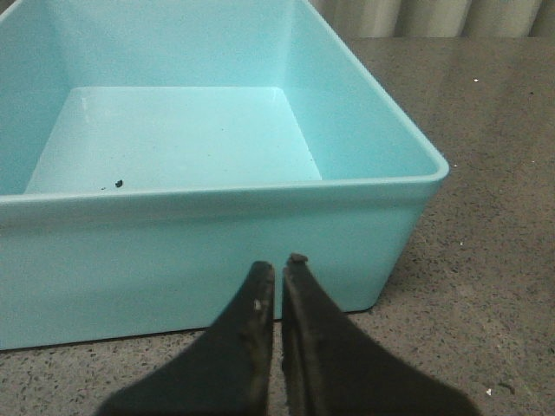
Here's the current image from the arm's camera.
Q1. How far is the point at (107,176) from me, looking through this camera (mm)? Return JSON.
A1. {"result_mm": 323}

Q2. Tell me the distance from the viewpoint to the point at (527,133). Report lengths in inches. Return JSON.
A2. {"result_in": 17}

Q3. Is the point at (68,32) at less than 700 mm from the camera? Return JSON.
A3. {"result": true}

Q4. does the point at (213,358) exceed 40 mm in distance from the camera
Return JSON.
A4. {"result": true}

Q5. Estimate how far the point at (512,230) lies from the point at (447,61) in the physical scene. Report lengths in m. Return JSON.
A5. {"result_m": 0.35}

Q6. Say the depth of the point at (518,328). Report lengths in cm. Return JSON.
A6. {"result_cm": 25}

